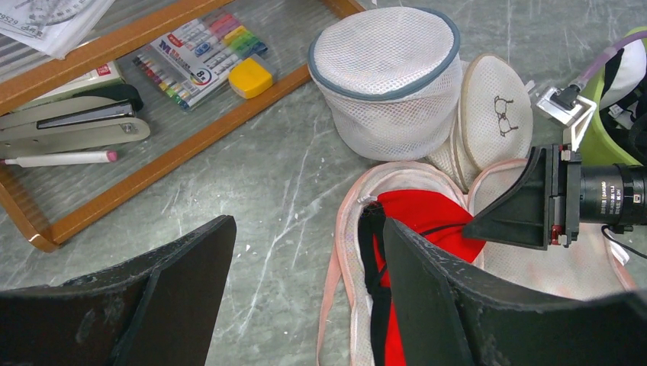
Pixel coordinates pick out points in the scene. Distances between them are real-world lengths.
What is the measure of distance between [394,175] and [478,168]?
0.392 feet

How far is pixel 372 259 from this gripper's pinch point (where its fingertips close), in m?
0.238

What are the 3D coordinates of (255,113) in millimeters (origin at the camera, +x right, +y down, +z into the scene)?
(-84, -91, 417)

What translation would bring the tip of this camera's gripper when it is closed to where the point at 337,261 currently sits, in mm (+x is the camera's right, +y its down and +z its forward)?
(24, 72, 236)

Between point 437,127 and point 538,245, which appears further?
point 437,127

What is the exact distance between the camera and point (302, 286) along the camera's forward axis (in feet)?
1.227

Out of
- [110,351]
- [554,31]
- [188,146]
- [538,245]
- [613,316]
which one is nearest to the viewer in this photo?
[613,316]

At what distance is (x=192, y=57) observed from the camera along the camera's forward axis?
414 millimetres

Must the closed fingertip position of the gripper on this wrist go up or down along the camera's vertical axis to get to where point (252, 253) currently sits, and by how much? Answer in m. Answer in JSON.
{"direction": "down", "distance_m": 0.061}

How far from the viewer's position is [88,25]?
265 millimetres

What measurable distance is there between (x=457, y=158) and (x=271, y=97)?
0.821ft

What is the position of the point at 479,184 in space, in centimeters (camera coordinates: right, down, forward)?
(20.2, 0.0, 42.1)

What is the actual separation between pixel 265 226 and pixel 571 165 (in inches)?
12.27

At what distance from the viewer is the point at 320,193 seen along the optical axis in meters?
0.414

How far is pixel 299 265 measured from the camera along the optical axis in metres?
0.381

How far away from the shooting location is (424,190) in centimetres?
38.7

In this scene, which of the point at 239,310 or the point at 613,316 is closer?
the point at 613,316

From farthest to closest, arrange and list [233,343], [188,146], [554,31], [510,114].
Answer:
[554,31] > [510,114] > [188,146] > [233,343]

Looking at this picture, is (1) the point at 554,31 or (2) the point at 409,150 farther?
(1) the point at 554,31

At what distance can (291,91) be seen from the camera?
0.456 m

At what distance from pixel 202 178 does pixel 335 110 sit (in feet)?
0.590

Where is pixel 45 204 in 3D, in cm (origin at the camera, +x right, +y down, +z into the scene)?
(-30.3, 2.2, 35.6)

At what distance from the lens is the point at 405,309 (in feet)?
0.368

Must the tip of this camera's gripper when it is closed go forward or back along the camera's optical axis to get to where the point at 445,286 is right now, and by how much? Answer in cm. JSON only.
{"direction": "back", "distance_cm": 7.2}

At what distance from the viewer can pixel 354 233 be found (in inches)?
14.65

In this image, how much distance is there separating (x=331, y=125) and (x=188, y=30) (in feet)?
0.730

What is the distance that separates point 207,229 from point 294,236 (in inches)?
10.76
